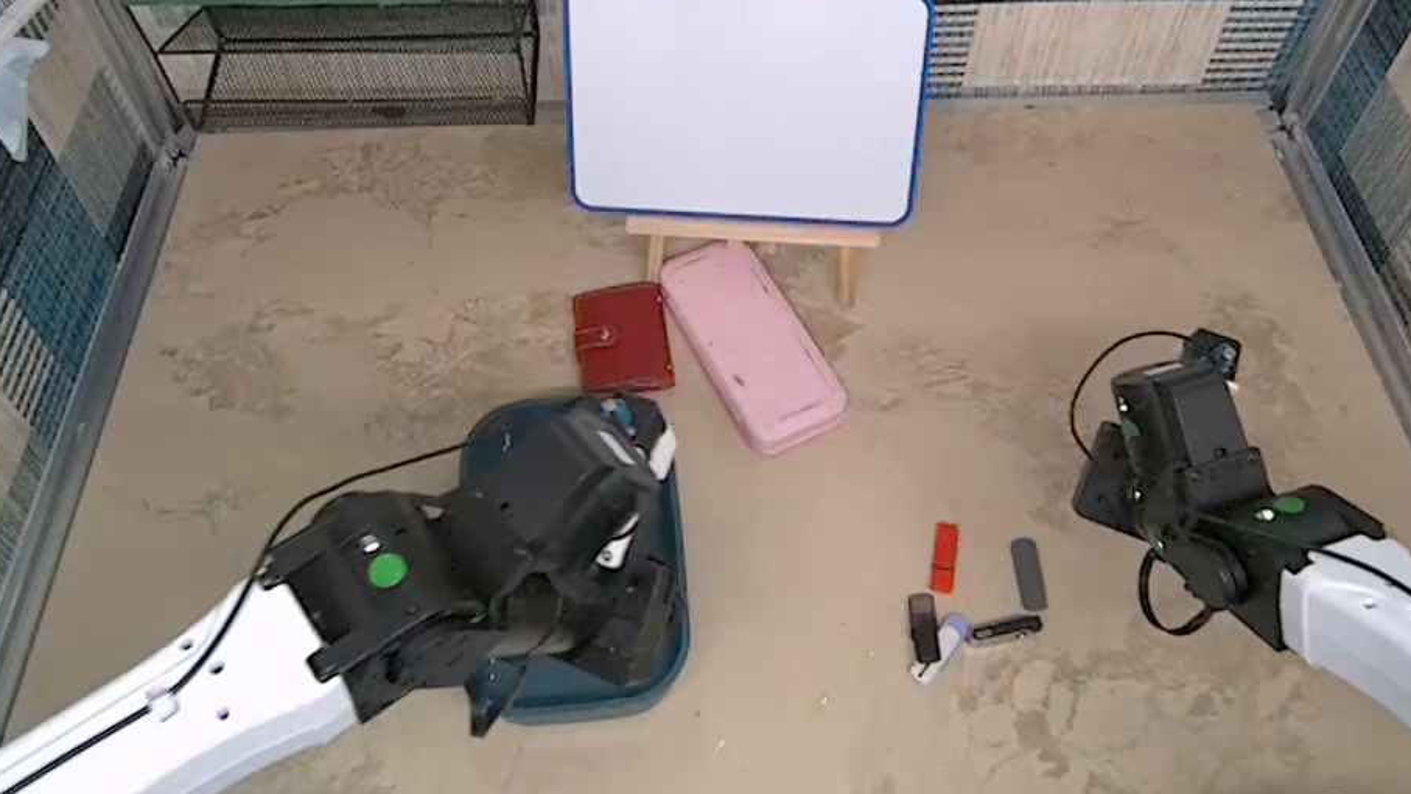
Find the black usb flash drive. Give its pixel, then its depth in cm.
(920, 609), 89.5 cm
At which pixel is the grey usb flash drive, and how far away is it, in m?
(1025, 550), 0.929 m
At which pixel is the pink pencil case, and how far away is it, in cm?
(770, 372), 100.0 cm
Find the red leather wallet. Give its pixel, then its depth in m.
(623, 346), 1.032 m
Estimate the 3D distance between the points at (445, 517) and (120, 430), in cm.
58.4
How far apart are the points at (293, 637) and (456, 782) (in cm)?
42.1
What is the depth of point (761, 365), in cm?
100.2
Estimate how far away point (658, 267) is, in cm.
107.1
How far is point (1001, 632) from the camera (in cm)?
87.6
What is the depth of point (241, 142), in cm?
121.7
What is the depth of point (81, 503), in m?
0.963
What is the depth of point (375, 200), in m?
1.164
